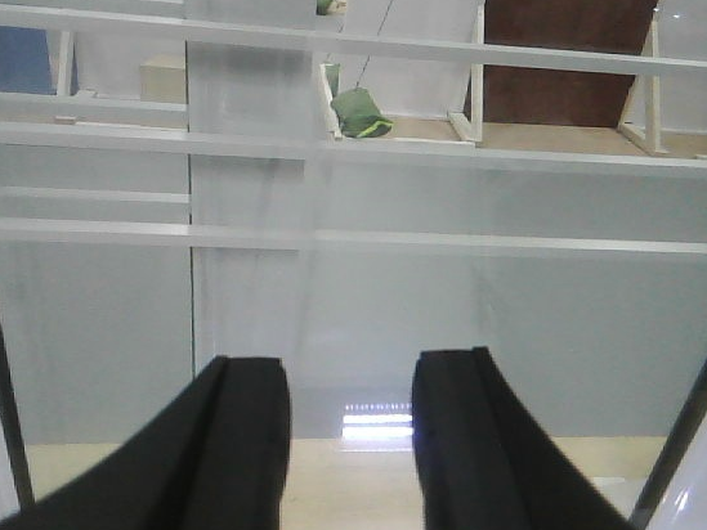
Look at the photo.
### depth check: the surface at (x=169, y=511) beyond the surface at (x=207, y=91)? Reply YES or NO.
NO

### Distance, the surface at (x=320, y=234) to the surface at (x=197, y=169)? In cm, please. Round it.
10

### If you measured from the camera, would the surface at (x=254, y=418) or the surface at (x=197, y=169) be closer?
surface at (x=254, y=418)

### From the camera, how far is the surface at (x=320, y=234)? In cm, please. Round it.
48

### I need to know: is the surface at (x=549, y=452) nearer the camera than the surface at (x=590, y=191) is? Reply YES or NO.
YES

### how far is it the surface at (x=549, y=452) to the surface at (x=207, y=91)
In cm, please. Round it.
37

